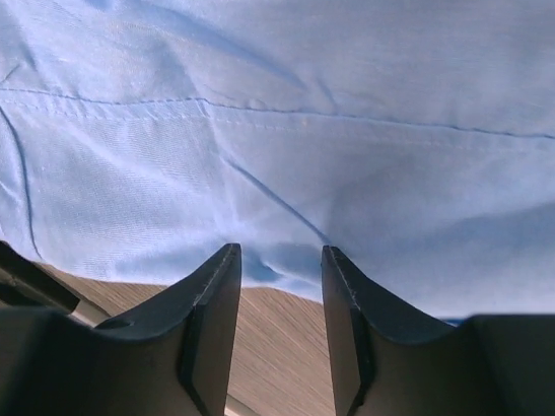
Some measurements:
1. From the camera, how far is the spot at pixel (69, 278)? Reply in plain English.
From the lens, the spot at pixel (69, 278) is about 21.5 cm away.
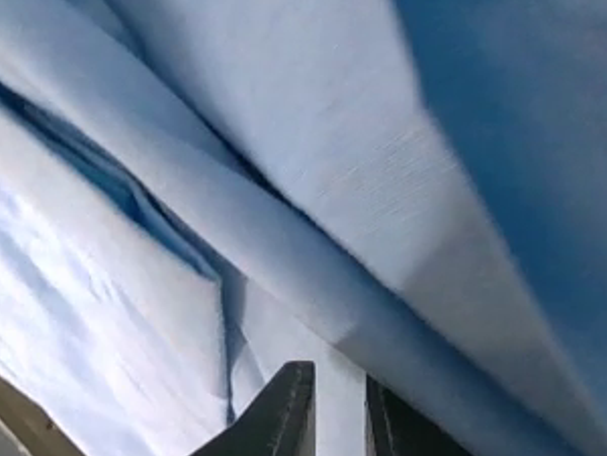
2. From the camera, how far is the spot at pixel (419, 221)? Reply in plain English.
From the lens, the spot at pixel (419, 221) is about 11.7 cm away.
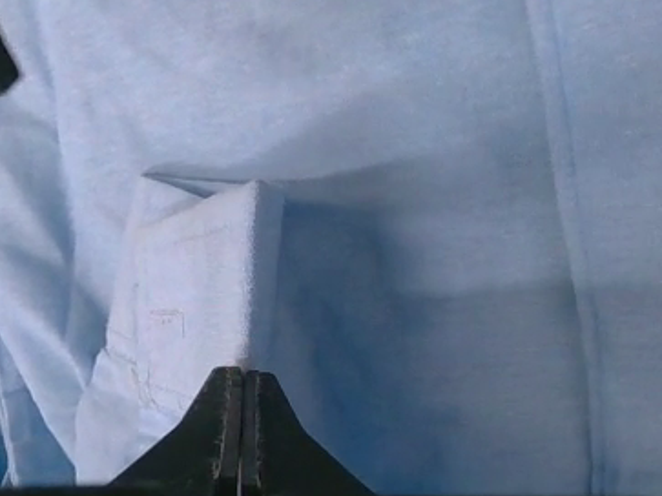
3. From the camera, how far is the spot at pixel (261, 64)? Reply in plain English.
From the lens, the spot at pixel (261, 64) is about 20.3 cm away.
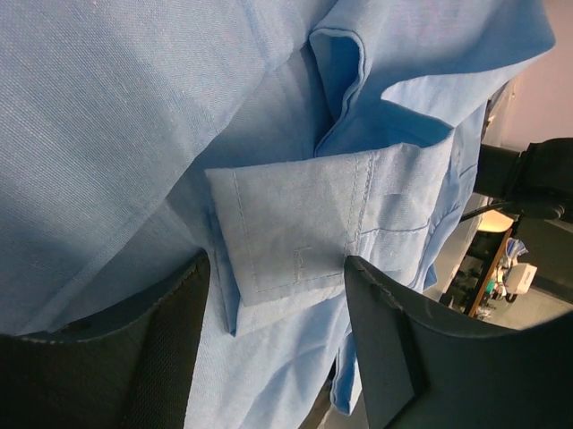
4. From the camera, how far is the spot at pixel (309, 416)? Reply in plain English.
From the lens, the spot at pixel (309, 416) is about 34.1 cm away.
